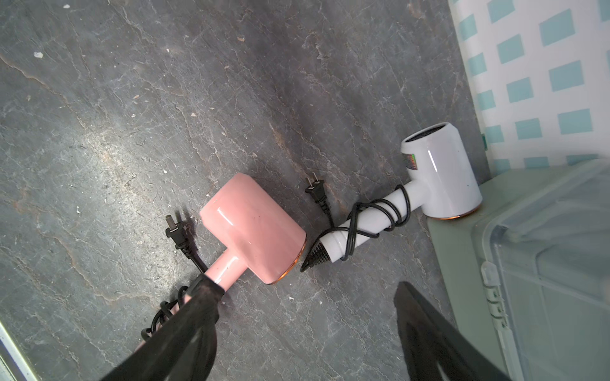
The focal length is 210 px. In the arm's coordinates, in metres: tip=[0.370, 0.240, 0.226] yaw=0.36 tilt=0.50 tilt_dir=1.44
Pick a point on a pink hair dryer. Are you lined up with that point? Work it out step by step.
Pink hair dryer: at (246, 220)
Where the gripper would land: (269, 231)
Error right in the picture: about -0.023 m
Error up in the picture: about 0.012 m
Picture right, in the arm's axes = (cos(yaw), sin(yaw)) = (cos(0.36), sin(0.36)) = (0.936, 0.352)
Picture up, in the arm's axes = (-sin(yaw), cos(yaw)) = (-0.352, 0.936)
Move = error right * picture right + error up * picture up = -0.023 * (0.936, 0.352) + 0.012 * (-0.352, 0.936) = (-0.026, 0.003) m
New position = tip + move = (0.370, 0.240) + (-0.026, 0.003) = (0.344, 0.243) m
Length of the move = sqrt((-0.026)^2 + 0.003^2) = 0.026 m
Lined up (within 0.02 m)? 0.026 >= 0.02, so no
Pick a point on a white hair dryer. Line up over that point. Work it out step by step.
White hair dryer: at (441, 188)
Where the gripper would land: (269, 231)
Error right in the picture: about 0.229 m
Error up in the picture: about 0.042 m
Picture right, in the arm's axes = (cos(yaw), sin(yaw)) = (cos(0.36), sin(0.36)) = (0.936, 0.352)
Picture up, in the arm's axes = (-sin(yaw), cos(yaw)) = (-0.352, 0.936)
Move = error right * picture right + error up * picture up = 0.229 * (0.936, 0.352) + 0.042 * (-0.352, 0.936) = (0.200, 0.120) m
New position = tip + move = (0.370, 0.240) + (0.200, 0.120) = (0.570, 0.360) m
Length of the move = sqrt(0.200^2 + 0.120^2) = 0.233 m
Lined up before the move (within 0.02 m)? 0.233 >= 0.02, so no
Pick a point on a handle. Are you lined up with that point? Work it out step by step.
Handle: at (229, 266)
Where the gripper would land: (269, 231)
Error right in the picture: about -0.042 m
Error up in the picture: about -0.044 m
Picture right, in the arm's axes = (cos(yaw), sin(yaw)) = (cos(0.36), sin(0.36)) = (0.936, 0.352)
Picture up, in the arm's axes = (-sin(yaw), cos(yaw)) = (-0.352, 0.936)
Move = error right * picture right + error up * picture up = -0.042 * (0.936, 0.352) + (-0.044) * (-0.352, 0.936) = (-0.024, -0.056) m
New position = tip + move = (0.370, 0.240) + (-0.024, -0.056) = (0.346, 0.184) m
Length of the move = sqrt((-0.024)^2 + (-0.056)^2) = 0.061 m
Lined up (within 0.02 m)? 0.061 >= 0.02, so no
